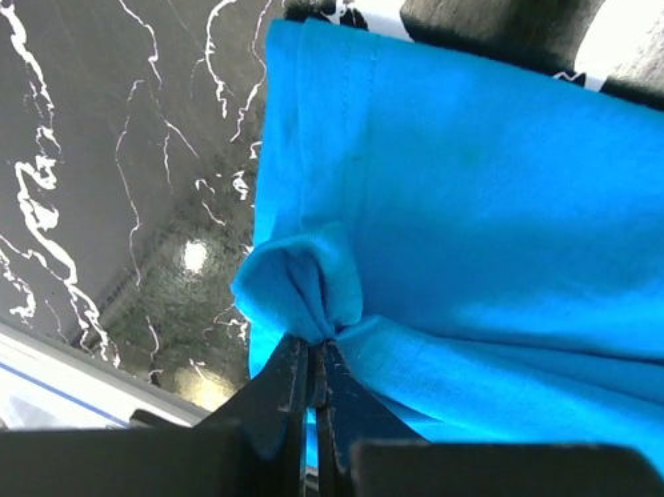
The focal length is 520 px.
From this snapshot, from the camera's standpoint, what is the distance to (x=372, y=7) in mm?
138

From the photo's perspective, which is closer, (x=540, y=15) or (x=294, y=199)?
(x=540, y=15)

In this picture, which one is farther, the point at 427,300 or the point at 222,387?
the point at 222,387

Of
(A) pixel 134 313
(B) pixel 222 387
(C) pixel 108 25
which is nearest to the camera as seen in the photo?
(C) pixel 108 25

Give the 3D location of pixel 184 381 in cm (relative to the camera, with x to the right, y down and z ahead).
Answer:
(-9.8, 8.8, 33.7)

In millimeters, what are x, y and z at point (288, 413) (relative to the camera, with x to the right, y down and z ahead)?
(-7, 28, 85)

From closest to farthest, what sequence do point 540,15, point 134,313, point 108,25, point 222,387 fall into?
point 540,15
point 108,25
point 134,313
point 222,387

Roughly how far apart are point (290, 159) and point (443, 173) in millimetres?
47

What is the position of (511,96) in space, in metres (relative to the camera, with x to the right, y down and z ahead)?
(0.045, -0.038, 0.134)

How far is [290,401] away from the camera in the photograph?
90 mm

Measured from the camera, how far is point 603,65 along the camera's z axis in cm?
12.9

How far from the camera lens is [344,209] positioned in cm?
16.4

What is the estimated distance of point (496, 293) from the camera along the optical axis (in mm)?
164

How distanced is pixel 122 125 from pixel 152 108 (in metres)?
0.02

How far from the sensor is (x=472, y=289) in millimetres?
166

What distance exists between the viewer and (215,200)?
20.8 centimetres

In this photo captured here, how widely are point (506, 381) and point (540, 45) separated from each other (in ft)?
0.33

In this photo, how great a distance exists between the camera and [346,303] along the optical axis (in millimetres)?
154

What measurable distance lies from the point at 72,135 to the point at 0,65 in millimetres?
34

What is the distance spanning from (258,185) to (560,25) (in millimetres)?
101

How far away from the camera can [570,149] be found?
0.449 feet

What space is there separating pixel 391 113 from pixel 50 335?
32.5 centimetres

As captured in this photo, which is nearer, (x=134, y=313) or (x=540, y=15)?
(x=540, y=15)
